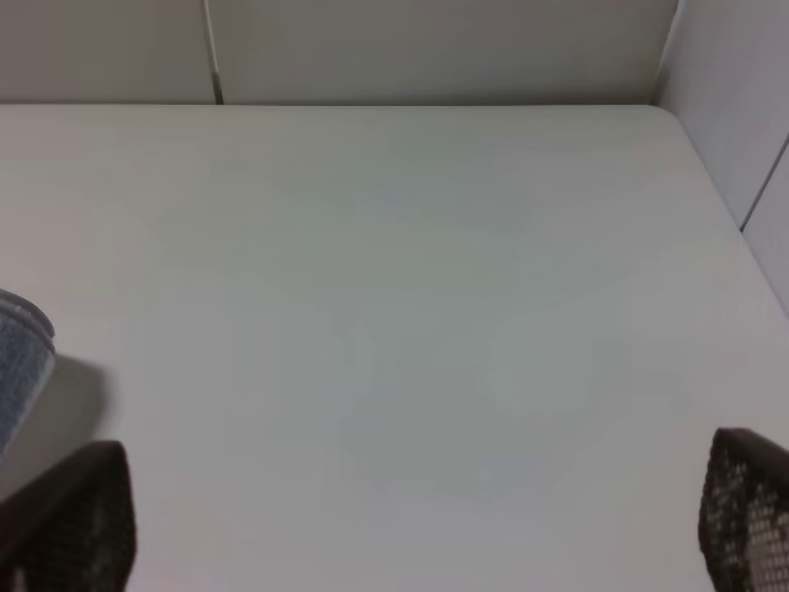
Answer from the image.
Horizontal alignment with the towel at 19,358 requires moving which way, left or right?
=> left
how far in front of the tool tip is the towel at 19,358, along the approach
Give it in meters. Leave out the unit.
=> 0.246
